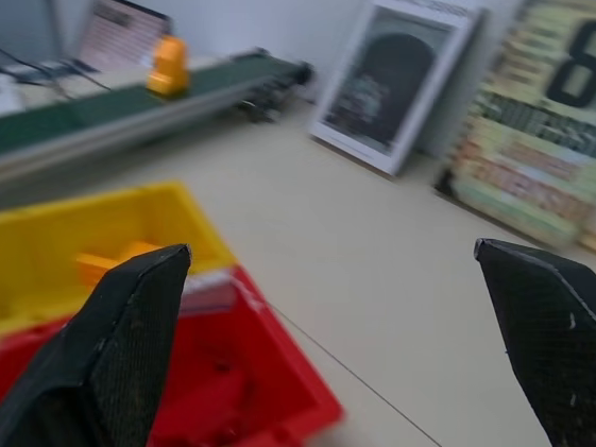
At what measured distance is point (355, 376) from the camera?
32.4 centimetres

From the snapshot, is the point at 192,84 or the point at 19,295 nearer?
the point at 19,295

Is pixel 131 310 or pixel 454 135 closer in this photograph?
pixel 131 310

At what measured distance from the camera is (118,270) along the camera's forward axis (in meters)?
0.079

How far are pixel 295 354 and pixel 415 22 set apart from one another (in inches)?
20.16

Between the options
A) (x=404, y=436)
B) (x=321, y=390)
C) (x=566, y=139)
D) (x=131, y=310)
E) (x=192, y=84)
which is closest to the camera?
(x=131, y=310)

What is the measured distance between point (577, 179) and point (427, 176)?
0.190 m

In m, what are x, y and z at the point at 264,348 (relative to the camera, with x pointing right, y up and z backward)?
(-0.020, -0.074, -0.248)

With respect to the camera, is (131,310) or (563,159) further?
(563,159)

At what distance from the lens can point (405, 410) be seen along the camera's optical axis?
12.01 inches

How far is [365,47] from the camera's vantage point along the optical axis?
0.612 meters

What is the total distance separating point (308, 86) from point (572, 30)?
0.430 metres

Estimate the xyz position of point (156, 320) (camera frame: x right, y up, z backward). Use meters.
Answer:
(-0.027, -0.019, -0.080)

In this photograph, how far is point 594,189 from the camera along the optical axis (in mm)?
473

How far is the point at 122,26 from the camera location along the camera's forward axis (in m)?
1.224

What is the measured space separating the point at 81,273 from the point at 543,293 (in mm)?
337

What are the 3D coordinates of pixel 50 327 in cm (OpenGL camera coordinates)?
(-13.1, -5.5, -21.8)

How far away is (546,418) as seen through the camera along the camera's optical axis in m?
0.076

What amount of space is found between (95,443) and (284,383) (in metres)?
0.182

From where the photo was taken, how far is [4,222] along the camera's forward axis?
0.950ft

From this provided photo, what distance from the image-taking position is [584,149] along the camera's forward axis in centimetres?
47.3

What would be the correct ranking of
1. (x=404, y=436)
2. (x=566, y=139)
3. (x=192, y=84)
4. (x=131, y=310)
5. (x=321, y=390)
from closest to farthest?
(x=131, y=310), (x=321, y=390), (x=404, y=436), (x=566, y=139), (x=192, y=84)

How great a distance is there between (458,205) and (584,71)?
204mm
